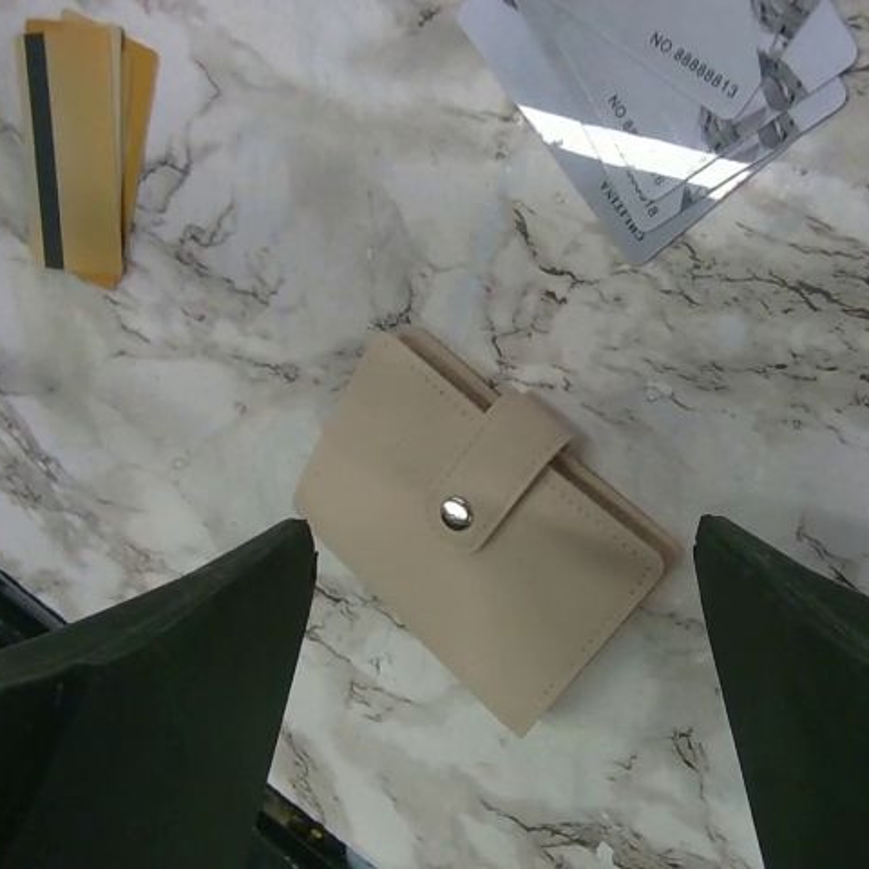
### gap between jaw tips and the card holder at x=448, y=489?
0.056 m

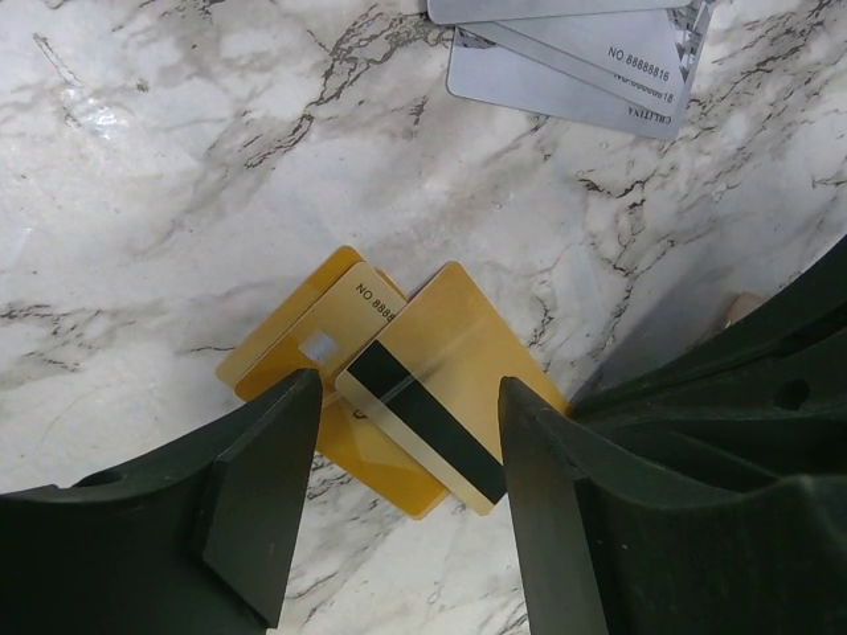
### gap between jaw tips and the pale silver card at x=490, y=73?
0.092 m

